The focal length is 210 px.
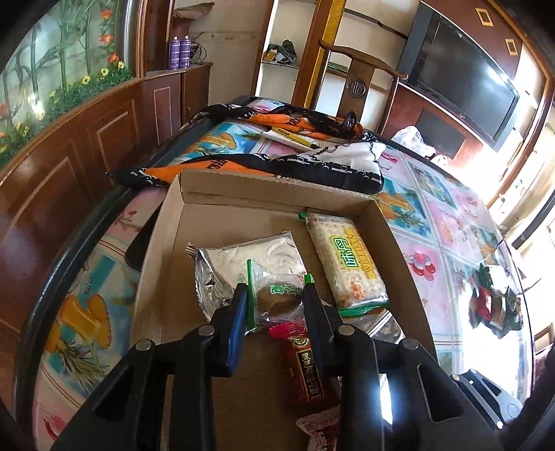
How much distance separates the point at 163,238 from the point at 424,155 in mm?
1545

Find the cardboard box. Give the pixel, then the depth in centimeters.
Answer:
(277,189), 19.7 centimeters

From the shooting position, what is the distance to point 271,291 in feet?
0.40

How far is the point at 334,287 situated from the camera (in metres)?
0.16

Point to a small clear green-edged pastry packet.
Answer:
(274, 293)

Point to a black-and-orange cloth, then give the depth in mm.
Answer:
(277,162), 264 mm

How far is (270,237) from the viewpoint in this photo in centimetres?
16.0

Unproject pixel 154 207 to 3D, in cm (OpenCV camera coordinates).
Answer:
(-12.9, -2.7, 19.8)

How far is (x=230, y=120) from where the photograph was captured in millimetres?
345

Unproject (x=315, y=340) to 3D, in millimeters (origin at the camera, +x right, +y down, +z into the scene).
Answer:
(16, 44, 79)

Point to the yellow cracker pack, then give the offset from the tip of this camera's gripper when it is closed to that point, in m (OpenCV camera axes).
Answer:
(345, 263), offset (0.056, -0.011, 0.034)

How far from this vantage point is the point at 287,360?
0.411ft

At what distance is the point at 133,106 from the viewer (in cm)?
77.0

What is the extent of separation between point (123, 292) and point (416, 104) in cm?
175.6

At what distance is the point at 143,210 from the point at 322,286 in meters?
0.19

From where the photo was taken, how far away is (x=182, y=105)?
1049 mm

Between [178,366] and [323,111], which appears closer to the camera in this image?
[178,366]

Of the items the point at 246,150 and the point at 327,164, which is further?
the point at 246,150

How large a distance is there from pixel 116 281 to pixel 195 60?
1581mm

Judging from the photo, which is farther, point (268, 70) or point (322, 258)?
point (268, 70)

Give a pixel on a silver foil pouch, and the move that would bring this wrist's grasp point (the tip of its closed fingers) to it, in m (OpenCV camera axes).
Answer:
(243, 256), offset (-0.022, -0.020, 0.011)

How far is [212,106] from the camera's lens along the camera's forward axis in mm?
348

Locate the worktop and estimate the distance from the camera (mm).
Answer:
(447, 222), 303 mm
